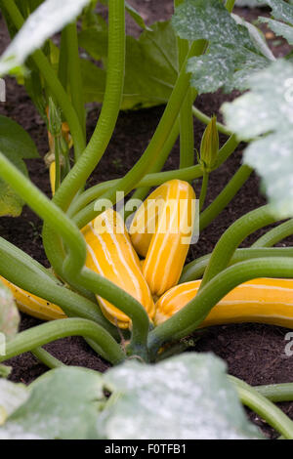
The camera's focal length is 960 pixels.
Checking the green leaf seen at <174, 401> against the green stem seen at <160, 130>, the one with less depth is the green leaf.
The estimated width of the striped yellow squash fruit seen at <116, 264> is 58 mm.
